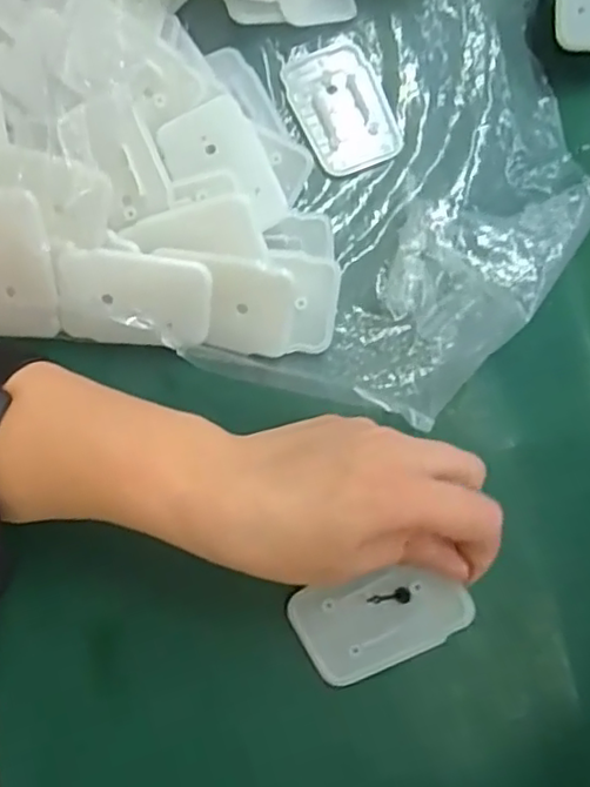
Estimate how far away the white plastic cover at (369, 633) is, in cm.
29.8
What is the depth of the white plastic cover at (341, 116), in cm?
35.8
